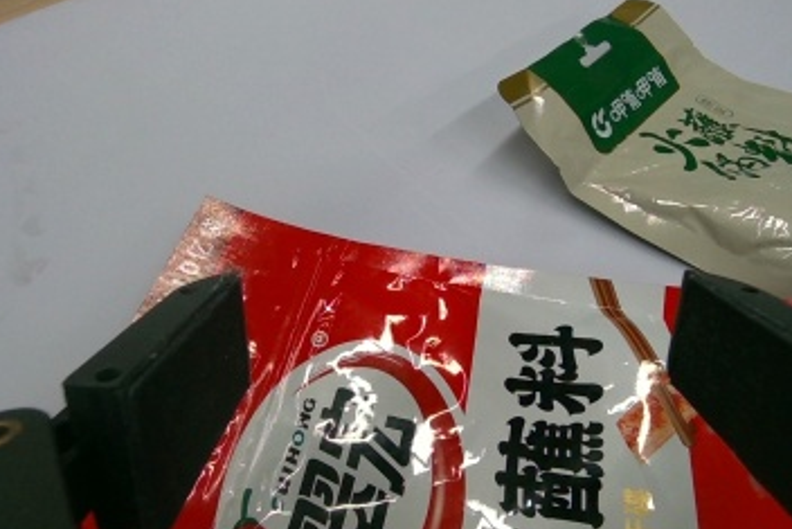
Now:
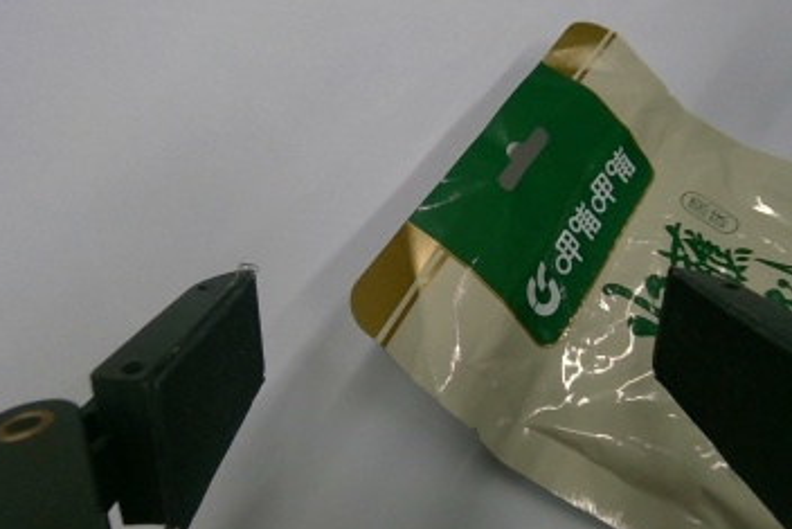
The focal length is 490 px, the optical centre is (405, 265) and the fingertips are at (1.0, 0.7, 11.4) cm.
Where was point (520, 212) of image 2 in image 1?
[591, 79]
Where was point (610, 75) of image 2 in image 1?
[655, 27]
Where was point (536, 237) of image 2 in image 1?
[599, 95]
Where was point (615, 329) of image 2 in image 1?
[646, 151]
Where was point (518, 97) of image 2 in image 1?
[594, 26]
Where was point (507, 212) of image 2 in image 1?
[583, 78]
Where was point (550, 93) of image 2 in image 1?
[613, 28]
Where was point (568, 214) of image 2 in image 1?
[620, 92]
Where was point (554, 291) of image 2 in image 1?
[608, 127]
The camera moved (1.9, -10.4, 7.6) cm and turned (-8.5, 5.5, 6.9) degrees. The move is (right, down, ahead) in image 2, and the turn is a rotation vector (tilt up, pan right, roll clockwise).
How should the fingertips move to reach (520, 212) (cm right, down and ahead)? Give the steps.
In image 1: (591, 79)
Lens distortion: small
Without the rotation = (591, 79) rotated by (8.5, -5.5, -6.9) degrees = (522, -22)
Shift in y = -22 − 212 = -234 px
Pixels from centre = -22 − 265 = -287 px
Depth = (focal length × move down − pixels from centre × move ahead) ÷ shift = (490 × (-10.4) − (-287) × 7.6) ÷ (-234) = (-5096 − (-2181.2)) ÷ (-234) = -2914.8 ÷ (-234) = 12.5 cm
Right of the camera = (x − centre x) × depth ÷ focal length = (520 − 405) × 12.5 ÷ 490 = 2.9 cm
Down from the camera = (y − centre y) × depth ÷ focal length = (212 − 265) × 12.5 ÷ 490 = -1.4 cm
From the fingertips = (right, down, depth) − fingertips = (2.9, -1.4, 12.5) − (1.0, 0.7, 11.4) = (1.9, -2.1, 1.1) cm
Between the fingers? no
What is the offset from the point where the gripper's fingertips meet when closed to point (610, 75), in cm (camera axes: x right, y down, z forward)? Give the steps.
In image 1: (655, 27)
Lens distortion: small
Without the rotation = (655, 27) rotated by (8.5, -5.5, -6.9) degrees = (582, -86)
Shift in y = -86 − 75 = -161 px
Pixels from centre = -86 − 265 = -351 px
Depth = (focal length × move down − pixels from centre × move ahead) ÷ shift = (490 × (-10.4) − (-351) × 7.6) ÷ (-161) = (-5096 − (-2667.6)) ÷ (-161) = -2428.4 ÷ (-161) = 15.1 cm
Right of the camera = (x − centre x) × depth ÷ focal length = (610 − 405) × 15.1 ÷ 490 = 6.3 cm
Down from the camera = (y − centre y) × depth ÷ focal length = (75 − 265) × 15.1 ÷ 490 = -5.9 cm
From the fingertips = (right, down, depth) − fingertips = (6.3, -5.9, 15.1) − (1.0, 0.7, 11.4) = (5.3, -6.6, 3.7) cm
Between the fingers? no
